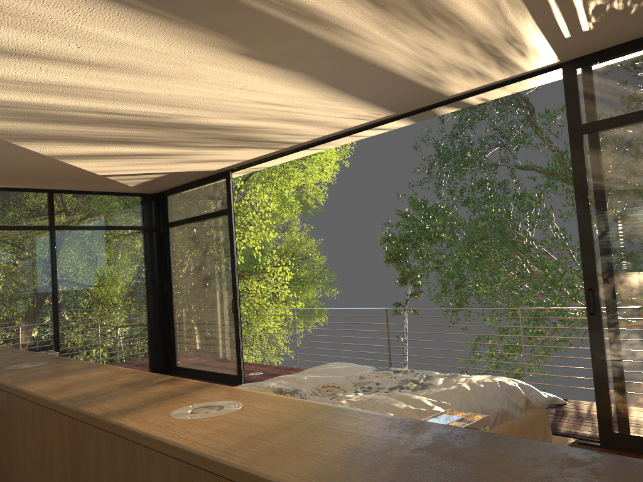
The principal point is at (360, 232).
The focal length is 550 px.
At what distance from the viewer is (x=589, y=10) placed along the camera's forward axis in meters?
2.52

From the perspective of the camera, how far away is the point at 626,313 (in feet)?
11.1

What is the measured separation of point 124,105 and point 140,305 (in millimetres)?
5373

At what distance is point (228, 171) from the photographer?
21.3 ft

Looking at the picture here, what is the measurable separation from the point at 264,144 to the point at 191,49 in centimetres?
283

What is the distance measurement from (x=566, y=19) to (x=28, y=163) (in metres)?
3.70

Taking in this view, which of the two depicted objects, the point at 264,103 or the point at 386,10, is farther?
the point at 264,103

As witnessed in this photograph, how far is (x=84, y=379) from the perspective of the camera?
5.24 feet

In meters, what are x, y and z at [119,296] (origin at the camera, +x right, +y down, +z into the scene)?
(-3.17, 0.84, 7.30)

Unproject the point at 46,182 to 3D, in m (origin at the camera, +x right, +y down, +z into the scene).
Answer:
(-3.29, -0.52, 5.83)

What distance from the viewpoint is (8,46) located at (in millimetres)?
1721

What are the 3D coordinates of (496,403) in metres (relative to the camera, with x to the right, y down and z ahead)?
(0.64, 0.81, 2.62)

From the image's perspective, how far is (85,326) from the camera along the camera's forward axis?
6.96 metres

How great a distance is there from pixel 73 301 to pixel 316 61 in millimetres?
5749

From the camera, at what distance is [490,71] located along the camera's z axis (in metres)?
3.49

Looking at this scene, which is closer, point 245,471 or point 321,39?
point 245,471

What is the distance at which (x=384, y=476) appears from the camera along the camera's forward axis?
0.69 m

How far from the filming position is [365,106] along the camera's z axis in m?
3.93

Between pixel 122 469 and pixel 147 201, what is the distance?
23.5 ft

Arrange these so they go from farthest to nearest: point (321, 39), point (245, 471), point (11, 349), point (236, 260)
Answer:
point (236, 260) > point (11, 349) > point (321, 39) > point (245, 471)

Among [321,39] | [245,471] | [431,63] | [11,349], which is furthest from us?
[431,63]

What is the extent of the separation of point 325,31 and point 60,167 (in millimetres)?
3083
